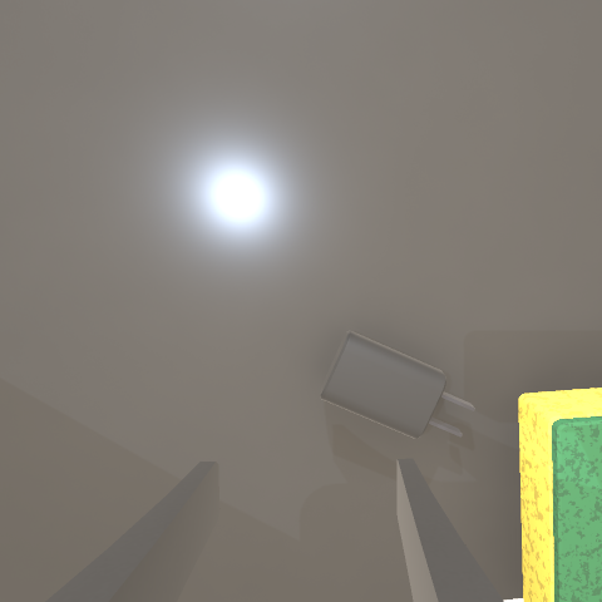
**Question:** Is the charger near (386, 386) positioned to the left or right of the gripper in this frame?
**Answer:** Right.

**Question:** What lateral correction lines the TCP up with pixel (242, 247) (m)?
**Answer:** Left: 0.037 metres.

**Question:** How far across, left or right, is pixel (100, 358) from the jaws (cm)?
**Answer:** Left: 10.0 centimetres.

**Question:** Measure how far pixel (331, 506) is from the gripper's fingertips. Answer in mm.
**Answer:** Around 110 millimetres.

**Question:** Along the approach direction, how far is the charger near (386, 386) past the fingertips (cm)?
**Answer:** Around 7.2 centimetres.

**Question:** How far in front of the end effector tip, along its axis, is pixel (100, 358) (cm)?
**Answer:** Around 9.0 centimetres.

